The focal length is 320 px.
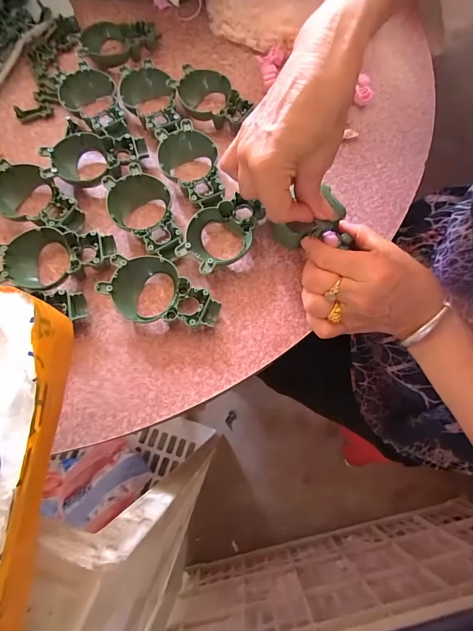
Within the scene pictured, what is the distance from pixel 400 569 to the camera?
64.9 cm

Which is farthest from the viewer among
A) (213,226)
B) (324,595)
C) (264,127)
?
(324,595)

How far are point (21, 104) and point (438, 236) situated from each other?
0.507 meters

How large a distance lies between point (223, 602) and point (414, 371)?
2.234 feet

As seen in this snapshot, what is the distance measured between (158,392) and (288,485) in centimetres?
84.8

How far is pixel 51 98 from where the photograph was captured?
1.240ft

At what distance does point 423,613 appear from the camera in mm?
485

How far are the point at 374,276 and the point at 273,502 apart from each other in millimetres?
904

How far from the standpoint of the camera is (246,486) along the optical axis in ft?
3.151

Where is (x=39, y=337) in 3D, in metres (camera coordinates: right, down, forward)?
(-0.085, 0.010, 0.138)

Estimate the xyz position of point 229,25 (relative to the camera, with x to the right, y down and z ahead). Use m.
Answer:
(-0.009, -0.370, 0.409)

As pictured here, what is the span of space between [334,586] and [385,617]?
0.190 m

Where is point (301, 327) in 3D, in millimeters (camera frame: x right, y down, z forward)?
(58, 11, 288)

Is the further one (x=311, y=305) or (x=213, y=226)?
(x=213, y=226)

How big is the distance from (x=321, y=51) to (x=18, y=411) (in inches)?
10.18

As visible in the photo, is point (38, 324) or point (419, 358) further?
point (419, 358)

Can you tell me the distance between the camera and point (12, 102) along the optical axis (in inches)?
15.01

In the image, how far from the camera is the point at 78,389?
0.272 meters

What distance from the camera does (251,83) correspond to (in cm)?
38.9

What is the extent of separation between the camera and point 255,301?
29.8 centimetres

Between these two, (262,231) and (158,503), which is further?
(262,231)

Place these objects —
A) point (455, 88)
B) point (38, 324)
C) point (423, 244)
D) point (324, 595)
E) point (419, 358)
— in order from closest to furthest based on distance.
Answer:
point (38, 324) → point (419, 358) → point (423, 244) → point (455, 88) → point (324, 595)

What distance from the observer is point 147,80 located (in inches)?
14.52
